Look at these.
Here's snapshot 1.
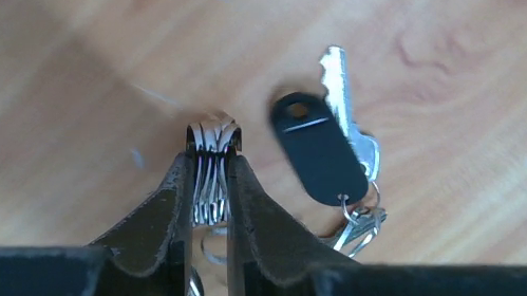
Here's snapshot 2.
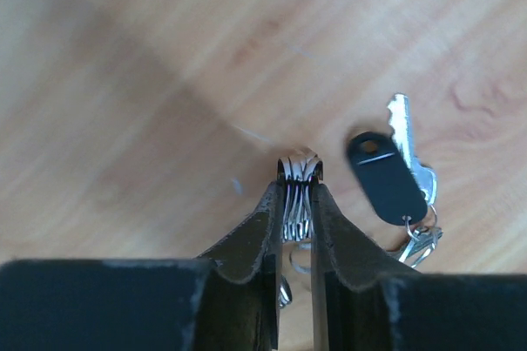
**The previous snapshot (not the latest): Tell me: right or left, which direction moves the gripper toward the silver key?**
right

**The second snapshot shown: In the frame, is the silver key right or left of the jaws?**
right

